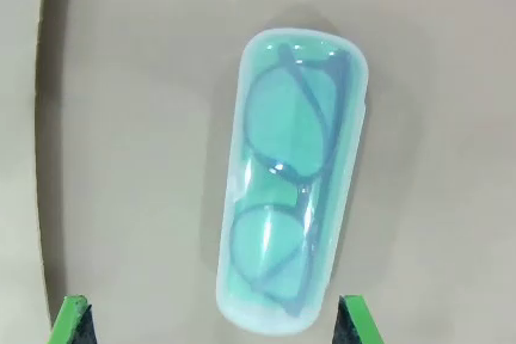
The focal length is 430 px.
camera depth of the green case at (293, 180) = 21 cm
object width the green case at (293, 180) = 6 cm
